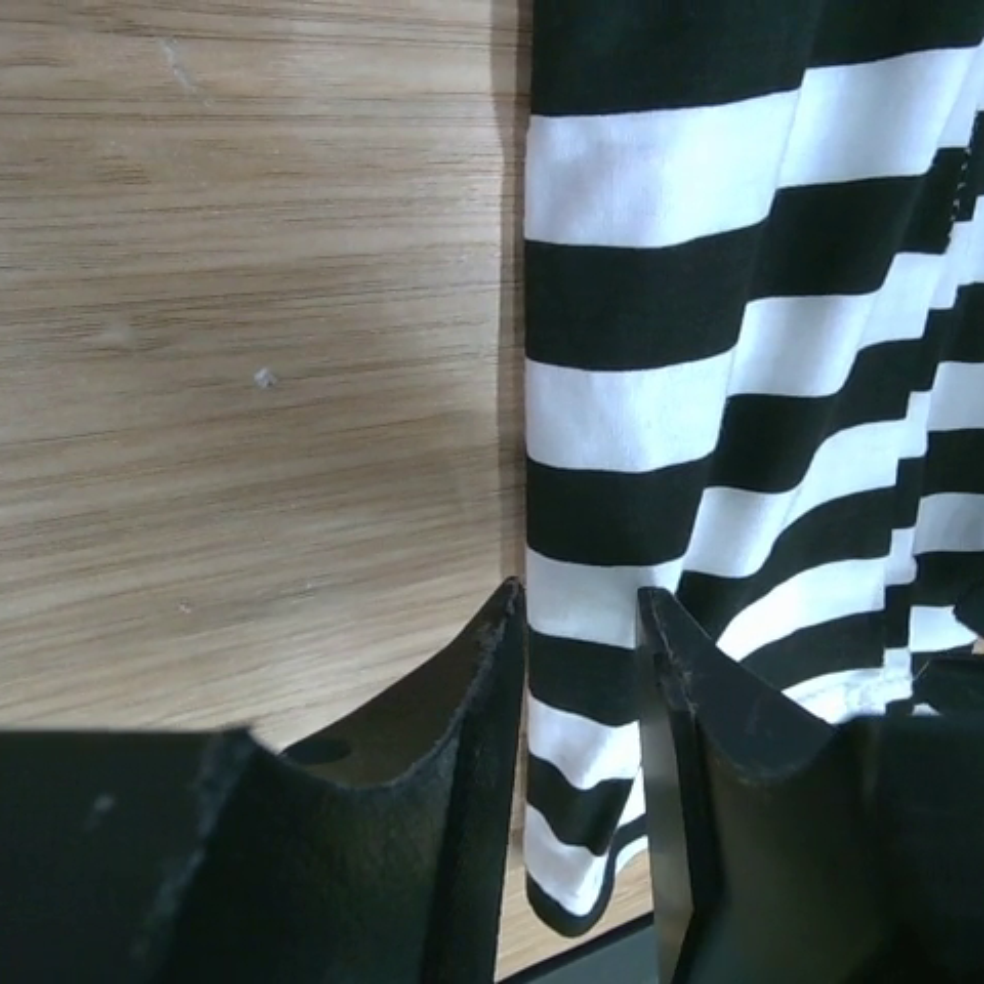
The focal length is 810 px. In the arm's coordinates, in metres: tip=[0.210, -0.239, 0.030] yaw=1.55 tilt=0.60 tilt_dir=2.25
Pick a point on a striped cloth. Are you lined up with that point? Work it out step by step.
Striped cloth: at (839, 234)
Spot straight below the gripper: (574, 583)
Gap right in the image ≈ 0.054 m
Gap up in the image ≈ 0.060 m
Image right, in the arm's axes = (cos(yaw), sin(yaw)) = (cos(1.55), sin(1.55)) = (0.021, 1.000)
Image up, in the arm's axes = (-sin(yaw), cos(yaw)) = (-1.000, 0.021)
Move = gap right · image right + gap up · image up = 0.054 · (0.021, 1.000) + 0.060 · (-1.000, 0.021) = (-0.059, 0.055) m
New position = tip + move = (0.210, -0.239) + (-0.059, 0.055) = (0.151, -0.184) m
Distance to move = √((-0.059)² + 0.055²) = 0.081 m
Lined up (within 0.02 m)? 0.081 ≥ 0.02, so no
